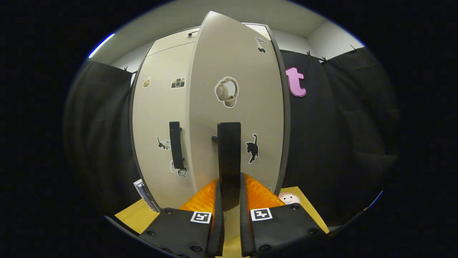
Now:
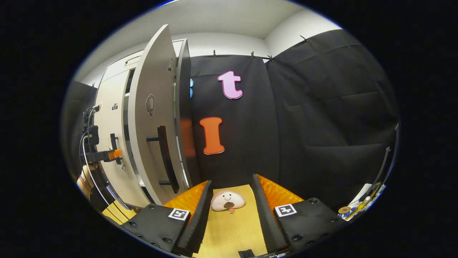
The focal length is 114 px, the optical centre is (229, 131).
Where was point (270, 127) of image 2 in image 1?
[327, 131]
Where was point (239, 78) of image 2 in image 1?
[302, 76]
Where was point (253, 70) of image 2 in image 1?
[312, 70]
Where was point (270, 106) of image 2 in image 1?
[329, 109]
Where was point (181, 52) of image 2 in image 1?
[273, 37]
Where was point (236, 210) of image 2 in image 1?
hidden
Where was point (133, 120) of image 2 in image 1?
moved
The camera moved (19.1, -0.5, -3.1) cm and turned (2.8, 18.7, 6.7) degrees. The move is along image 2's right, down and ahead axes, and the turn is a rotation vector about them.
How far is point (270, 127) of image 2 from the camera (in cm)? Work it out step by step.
Match in image 1: (327, 131)
Lens distortion: too large to triangulate
Estimated depth ≈ 96.4 cm
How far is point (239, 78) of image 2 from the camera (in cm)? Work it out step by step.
Match in image 1: (302, 76)
Lens distortion: too large to triangulate
Estimated depth ≈ 89.4 cm
